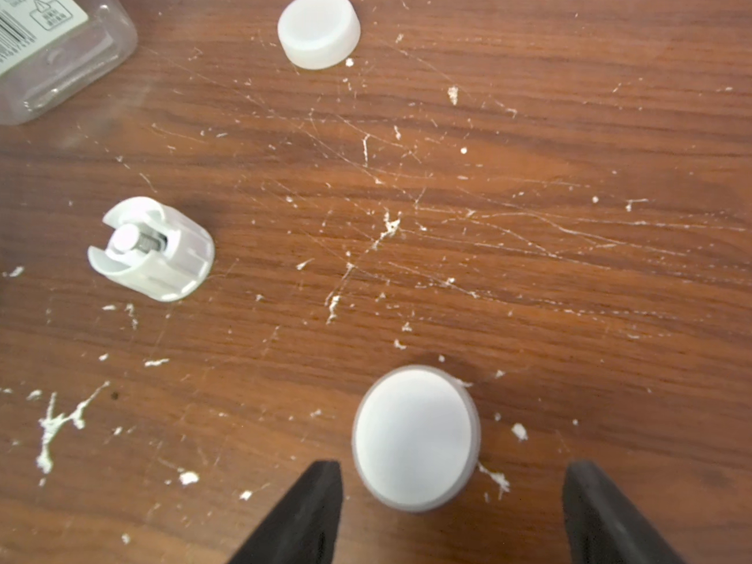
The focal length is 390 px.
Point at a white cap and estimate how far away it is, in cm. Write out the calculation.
Location: (318, 23)
Edges: (283, 47), (354, 12)
Span in pixels = √((354 − 283)² + (47 − 12)²) = 79 px
True span ≈ 4.1 cm
Distance = focal length × true span ÷ span in pixels = 390 × 4.1 ÷ 79 = 20.2 cm
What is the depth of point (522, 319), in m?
0.144
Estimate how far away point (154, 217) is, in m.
0.150
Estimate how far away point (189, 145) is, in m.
0.193
